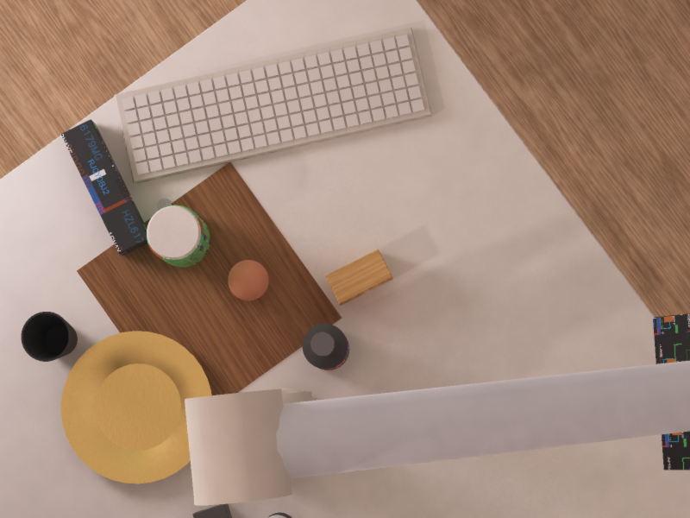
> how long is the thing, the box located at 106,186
Somewhere around 0.19 m.
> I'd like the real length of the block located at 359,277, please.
About 0.08 m, I think.
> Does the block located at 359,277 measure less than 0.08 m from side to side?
yes
